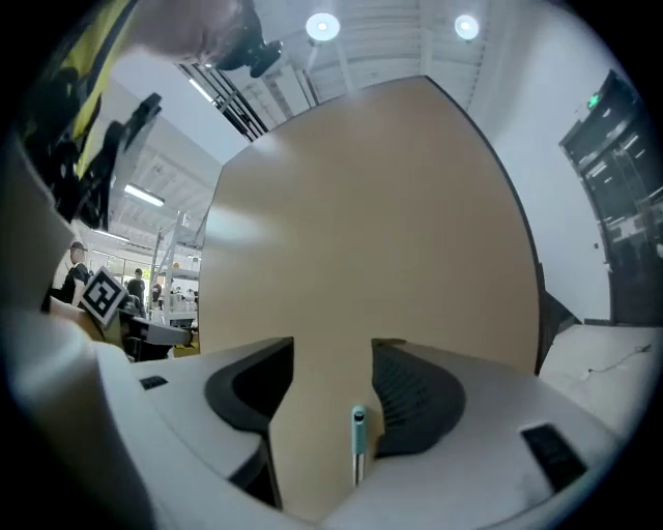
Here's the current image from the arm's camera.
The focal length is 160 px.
> Depth estimate for pixel (295, 216), please.
319 mm.
> State how much farther from the camera pixel (236, 137) is than pixel (235, 294).
1030 mm.
> the depth at pixel (267, 201)?
368 mm.
